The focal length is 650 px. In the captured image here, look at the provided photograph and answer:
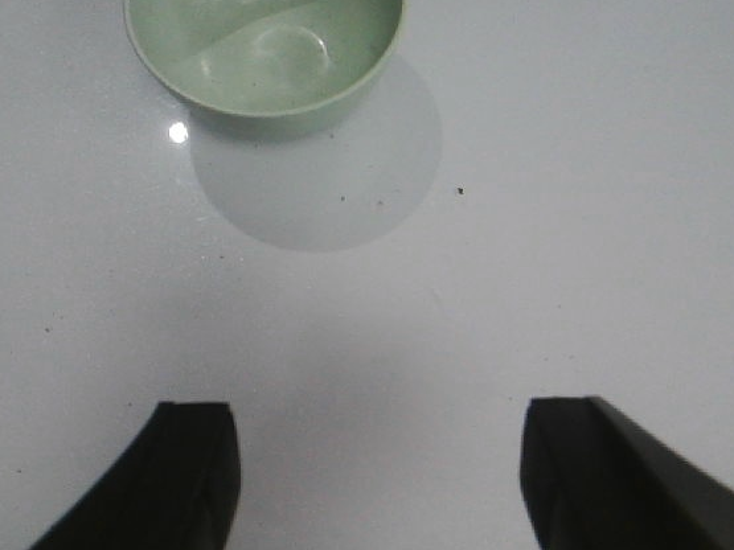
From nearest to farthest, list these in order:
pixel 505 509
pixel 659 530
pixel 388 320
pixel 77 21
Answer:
1. pixel 659 530
2. pixel 505 509
3. pixel 388 320
4. pixel 77 21

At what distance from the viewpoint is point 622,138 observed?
1.180 feet

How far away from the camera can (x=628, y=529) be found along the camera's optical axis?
0.269ft

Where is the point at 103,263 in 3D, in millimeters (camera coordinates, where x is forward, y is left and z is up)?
(327, 132, 6)

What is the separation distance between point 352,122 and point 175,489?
0.29 metres

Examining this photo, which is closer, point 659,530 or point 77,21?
point 659,530

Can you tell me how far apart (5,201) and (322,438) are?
0.20m

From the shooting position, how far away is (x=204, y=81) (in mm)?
364

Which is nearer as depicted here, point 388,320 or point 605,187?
point 388,320

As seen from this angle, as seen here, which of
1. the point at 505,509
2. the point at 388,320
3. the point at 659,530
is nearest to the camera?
the point at 659,530

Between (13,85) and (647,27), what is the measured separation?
14.18 inches

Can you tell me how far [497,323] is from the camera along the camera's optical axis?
32.4cm

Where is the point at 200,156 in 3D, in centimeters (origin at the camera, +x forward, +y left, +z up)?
(34.8, 8.9, 6.3)

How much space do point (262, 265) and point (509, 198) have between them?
0.441ft

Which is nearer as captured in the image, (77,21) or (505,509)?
(505,509)

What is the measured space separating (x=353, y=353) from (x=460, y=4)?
21.9cm

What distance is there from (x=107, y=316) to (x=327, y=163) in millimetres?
136

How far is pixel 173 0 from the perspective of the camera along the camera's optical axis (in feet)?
1.13

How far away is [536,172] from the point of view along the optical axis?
0.35 metres

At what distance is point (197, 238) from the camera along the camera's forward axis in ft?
1.09

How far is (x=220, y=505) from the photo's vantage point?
99mm

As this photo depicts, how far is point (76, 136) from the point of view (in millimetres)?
349

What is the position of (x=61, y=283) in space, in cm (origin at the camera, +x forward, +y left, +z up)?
(32.3, 15.0, -0.4)
